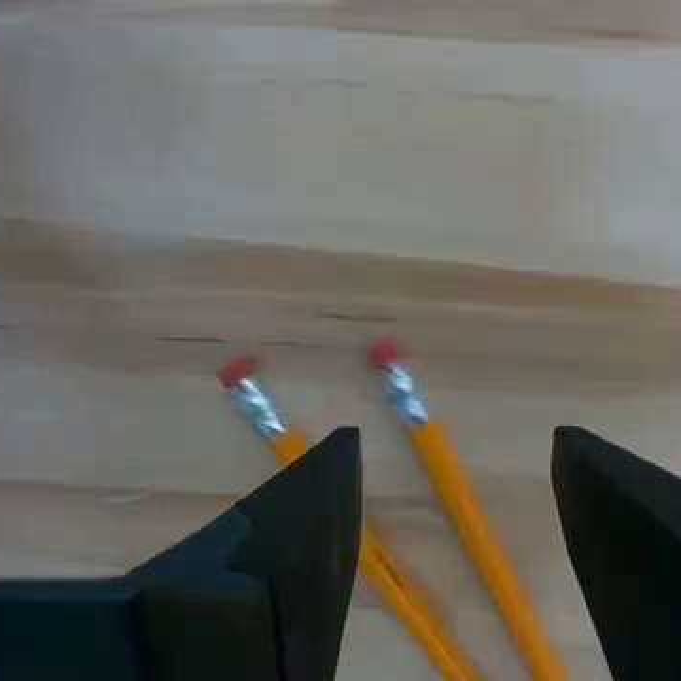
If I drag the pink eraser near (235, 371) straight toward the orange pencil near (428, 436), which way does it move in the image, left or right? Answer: right
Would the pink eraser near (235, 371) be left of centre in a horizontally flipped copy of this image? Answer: no
